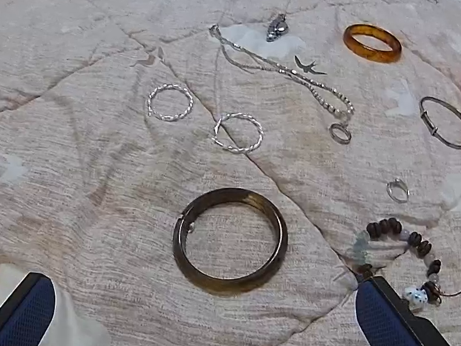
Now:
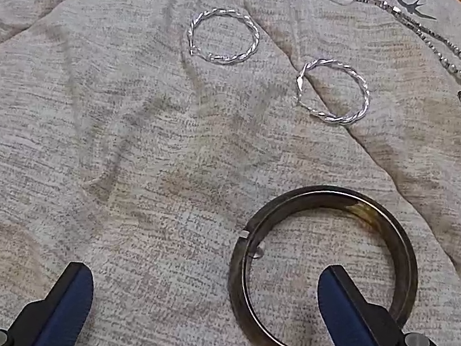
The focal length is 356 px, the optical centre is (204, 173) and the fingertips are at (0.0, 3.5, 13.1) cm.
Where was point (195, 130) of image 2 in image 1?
[151, 160]
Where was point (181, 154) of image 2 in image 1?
[144, 174]
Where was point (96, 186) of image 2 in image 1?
[94, 195]
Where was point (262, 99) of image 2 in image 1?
[192, 141]
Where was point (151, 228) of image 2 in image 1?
[127, 216]
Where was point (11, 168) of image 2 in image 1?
[39, 186]
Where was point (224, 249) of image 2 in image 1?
[169, 227]
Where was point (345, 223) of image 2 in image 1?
[242, 209]
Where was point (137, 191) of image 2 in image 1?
[118, 197]
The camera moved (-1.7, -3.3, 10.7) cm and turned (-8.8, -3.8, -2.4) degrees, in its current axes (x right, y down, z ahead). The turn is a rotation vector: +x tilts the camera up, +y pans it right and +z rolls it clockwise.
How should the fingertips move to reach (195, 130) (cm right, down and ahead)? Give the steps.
Same point in image 1: (151, 160)
Lens distortion: small
Without the rotation = (151, 160) rotated by (8.8, 3.8, 2.4) degrees = (176, 103)
Parallax in y = 103 - 130 = -27 px
Pixels from centre = 103 - 173 = -70 px
Depth = (focal length * move down - pixels from centre * move ahead) / parallax = (356 * (-3.3) - (-70) * 10.7) / (-27) = (-1174.8 - (-749)) / (-27) = -425.8 / (-27) = 15.8 cm
Right of the camera = (x - centre x) * depth / focal length = (195 - 204) * 15.8 / 356 = -0.4 cm
Down from the camera = (y - centre y) * depth / focal length = (130 - 173) * 15.8 / 356 = -1.9 cm
Offset = (right, down, depth) - fingertips = (-0.4, -1.9, 15.8) - (0.0, 3.5, 13.1) = (-0.4, -5.4, 2.7) cm
Would closing now pinch that exact spot? no
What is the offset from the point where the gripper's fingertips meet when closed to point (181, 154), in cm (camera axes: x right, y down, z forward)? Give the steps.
Same point in image 1: (144, 174)
Lens distortion: small
Without the rotation = (144, 174) rotated by (8.8, 3.8, 2.4) degrees = (169, 117)
Parallax in y = 117 - 154 = -37 px
Pixels from centre = 117 - 173 = -56 px
Depth = (focal length * move down - pixels from centre * move ahead) / parallax = (356 * (-3.3) - (-56) * 10.7) / (-37) = (-1174.8 - (-599.2)) / (-37) = -575.6 / (-37) = 15.6 cm
Right of the camera = (x - centre x) * depth / focal length = (181 - 204) * 15.6 / 356 = -1.0 cm
Down from the camera = (y - centre y) * depth / focal length = (154 - 173) * 15.6 / 356 = -0.8 cm
Offset = (right, down, depth) - fingertips = (-1.0, -0.8, 15.6) - (0.0, 3.5, 13.1) = (-1.0, -4.3, 2.5) cm
Would closing now pinch that exact spot? no
